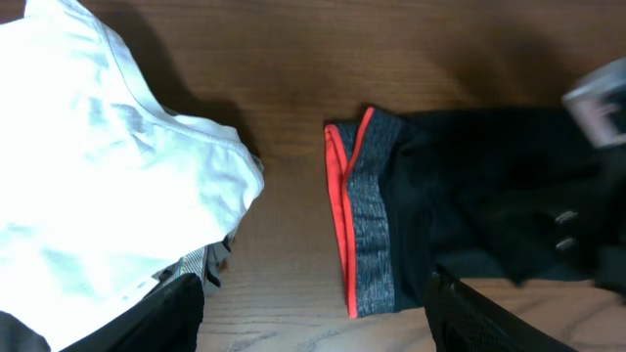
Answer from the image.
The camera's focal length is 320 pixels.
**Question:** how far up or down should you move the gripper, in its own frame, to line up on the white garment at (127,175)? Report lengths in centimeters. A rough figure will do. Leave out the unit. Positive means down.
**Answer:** 3

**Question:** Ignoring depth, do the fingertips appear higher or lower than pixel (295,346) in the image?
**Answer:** higher

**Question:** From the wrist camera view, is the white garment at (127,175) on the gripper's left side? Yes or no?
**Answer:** yes

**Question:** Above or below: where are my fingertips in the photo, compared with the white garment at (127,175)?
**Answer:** below

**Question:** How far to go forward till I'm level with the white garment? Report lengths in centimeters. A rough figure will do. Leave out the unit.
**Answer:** 14

